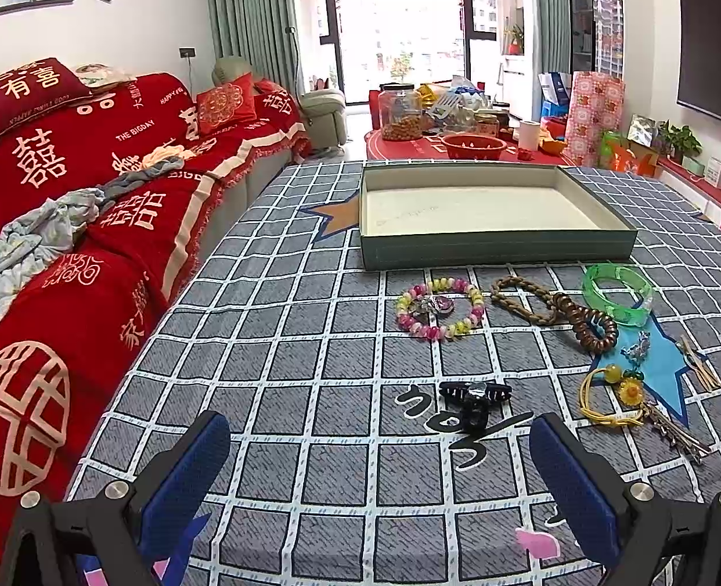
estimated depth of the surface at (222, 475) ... 6.9 in.
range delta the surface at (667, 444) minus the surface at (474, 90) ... -47.0 in.
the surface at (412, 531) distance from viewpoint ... 5.6 in.
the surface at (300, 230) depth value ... 16.3 in.
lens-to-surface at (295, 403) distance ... 8.5 in.
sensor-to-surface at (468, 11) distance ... 136.8 in.
